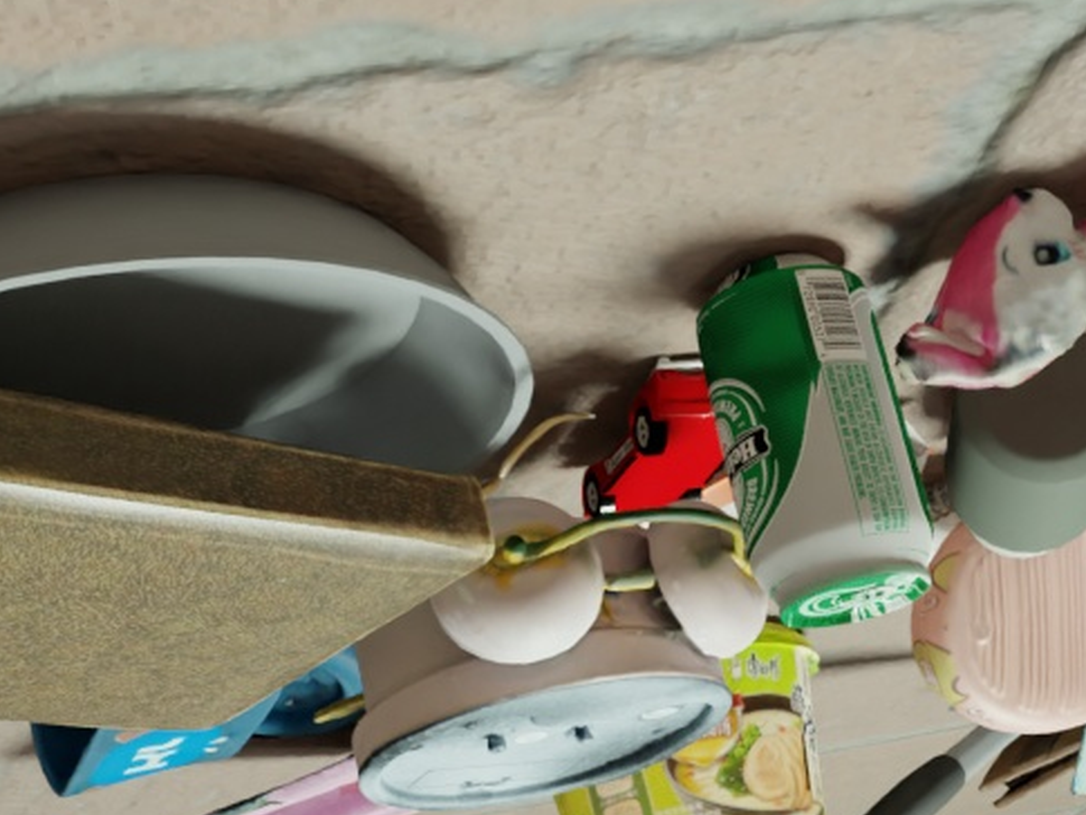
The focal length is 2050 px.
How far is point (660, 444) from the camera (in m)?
0.664
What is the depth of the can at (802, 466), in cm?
58.6
